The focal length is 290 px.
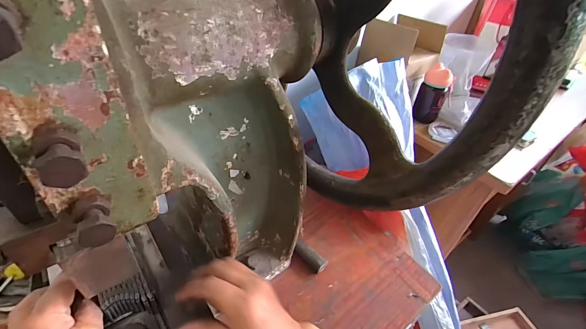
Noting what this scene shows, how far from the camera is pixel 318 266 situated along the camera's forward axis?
429mm

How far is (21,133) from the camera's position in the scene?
0.129 m

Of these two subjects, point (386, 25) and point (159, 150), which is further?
point (386, 25)

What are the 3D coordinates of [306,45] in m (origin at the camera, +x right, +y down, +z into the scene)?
(0.012, -0.105, 0.257)

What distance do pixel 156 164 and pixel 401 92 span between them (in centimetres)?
57.8

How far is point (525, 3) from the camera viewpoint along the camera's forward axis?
0.166 metres

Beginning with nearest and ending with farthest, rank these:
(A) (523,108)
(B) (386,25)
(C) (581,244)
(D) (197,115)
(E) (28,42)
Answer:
(E) (28,42) → (A) (523,108) → (D) (197,115) → (B) (386,25) → (C) (581,244)

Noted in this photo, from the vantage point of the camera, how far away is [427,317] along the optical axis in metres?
0.526

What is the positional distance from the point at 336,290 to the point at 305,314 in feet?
0.187

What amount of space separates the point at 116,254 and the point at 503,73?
314mm

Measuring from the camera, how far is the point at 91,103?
139 millimetres

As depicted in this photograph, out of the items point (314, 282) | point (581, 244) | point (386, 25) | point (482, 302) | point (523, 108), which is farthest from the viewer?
point (482, 302)

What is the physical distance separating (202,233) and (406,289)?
30.0cm

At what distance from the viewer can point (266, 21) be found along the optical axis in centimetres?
23.2

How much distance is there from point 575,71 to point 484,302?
1.104m

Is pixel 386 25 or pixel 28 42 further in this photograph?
pixel 386 25

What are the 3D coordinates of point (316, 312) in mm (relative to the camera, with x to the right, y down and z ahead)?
(31, 201, 395)

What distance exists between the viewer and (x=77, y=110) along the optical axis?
137mm

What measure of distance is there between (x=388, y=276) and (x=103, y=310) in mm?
361

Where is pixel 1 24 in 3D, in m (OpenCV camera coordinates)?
(-0.089, -0.043, 0.089)

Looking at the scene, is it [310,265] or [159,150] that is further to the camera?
[310,265]

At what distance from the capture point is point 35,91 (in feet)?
0.405

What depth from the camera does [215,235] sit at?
1.083 feet
